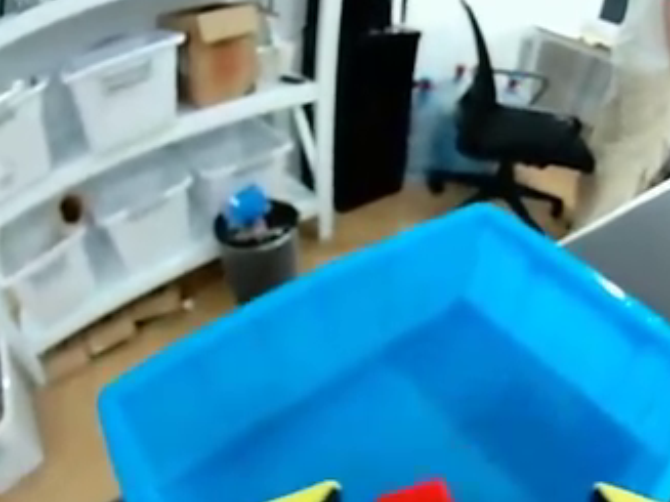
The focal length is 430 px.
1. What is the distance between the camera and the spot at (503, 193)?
About 63.9 inches
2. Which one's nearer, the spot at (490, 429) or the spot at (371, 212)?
The spot at (490, 429)
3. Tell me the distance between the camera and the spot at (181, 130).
About 41.4 inches
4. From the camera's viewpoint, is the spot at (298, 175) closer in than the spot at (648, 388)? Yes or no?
No
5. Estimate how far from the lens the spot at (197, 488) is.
About 7.1 inches
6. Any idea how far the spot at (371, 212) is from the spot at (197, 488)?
About 62.6 inches
